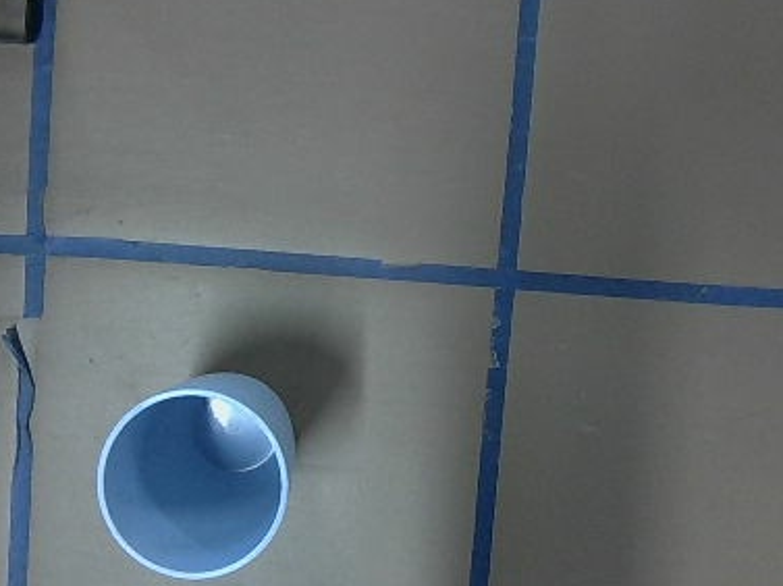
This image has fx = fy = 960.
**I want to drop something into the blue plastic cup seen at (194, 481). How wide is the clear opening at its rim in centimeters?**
7.3 centimeters

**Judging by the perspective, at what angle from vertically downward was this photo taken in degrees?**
5°

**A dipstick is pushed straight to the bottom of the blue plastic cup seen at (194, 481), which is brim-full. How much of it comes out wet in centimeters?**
10.2 centimeters

